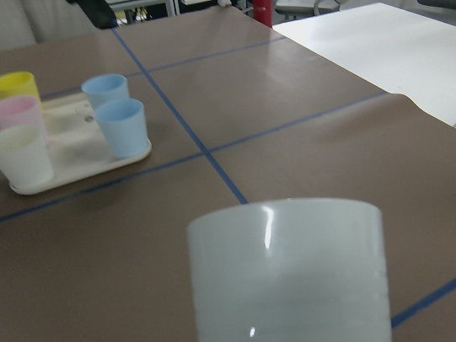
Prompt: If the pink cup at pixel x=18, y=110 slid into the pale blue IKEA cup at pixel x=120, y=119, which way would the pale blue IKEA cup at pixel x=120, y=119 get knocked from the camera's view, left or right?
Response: right

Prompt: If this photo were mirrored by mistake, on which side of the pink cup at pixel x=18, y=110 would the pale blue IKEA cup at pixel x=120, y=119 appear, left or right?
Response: left

